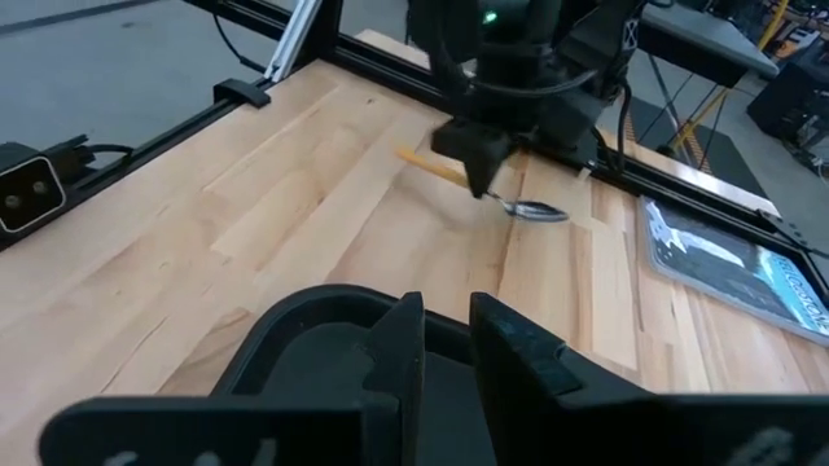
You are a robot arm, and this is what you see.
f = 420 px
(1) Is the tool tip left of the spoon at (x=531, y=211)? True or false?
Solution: True.
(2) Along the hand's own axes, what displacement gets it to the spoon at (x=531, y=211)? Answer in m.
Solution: Right: 0.126 meters, then down: 0.088 meters, then forward: 0.367 meters.
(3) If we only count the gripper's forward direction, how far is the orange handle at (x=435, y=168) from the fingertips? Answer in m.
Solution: 0.384 meters.
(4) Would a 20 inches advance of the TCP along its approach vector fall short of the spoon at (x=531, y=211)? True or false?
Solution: False.
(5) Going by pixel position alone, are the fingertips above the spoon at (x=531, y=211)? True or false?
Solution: False.
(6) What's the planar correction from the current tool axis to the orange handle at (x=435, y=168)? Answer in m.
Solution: Right: 0.016 meters, then down: 0.042 meters.
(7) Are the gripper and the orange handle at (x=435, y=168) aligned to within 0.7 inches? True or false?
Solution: False.
